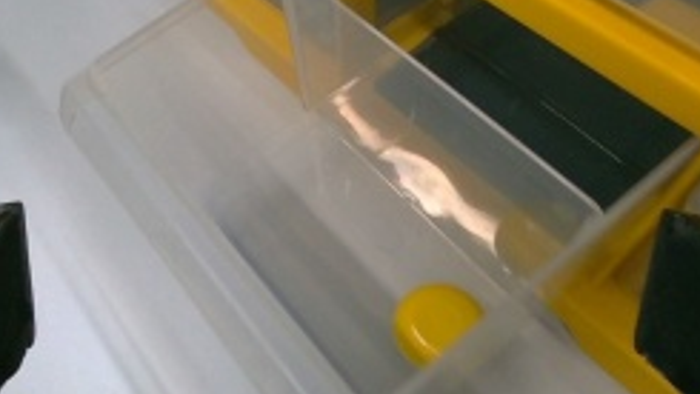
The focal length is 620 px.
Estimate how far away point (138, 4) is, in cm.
33.2
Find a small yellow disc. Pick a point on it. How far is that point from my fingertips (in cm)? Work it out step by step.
Where the fingertips would meet: pixel (319, 213), depth ≈ 11.2 cm
Small yellow disc: pixel (438, 312), depth ≈ 19.7 cm
Forward = object depth - fingertip depth = 19.7 - 11.2 = 8.5 cm
Right of the fingertips ≈ 4.4 cm
Down from the fingertips ≈ 3.7 cm
Total distance = √(forward² + right² + down²) = √(8.5² + 4.4² + 3.7²) = 10.3 cm
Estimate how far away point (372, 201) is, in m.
0.252
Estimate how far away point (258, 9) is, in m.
0.195
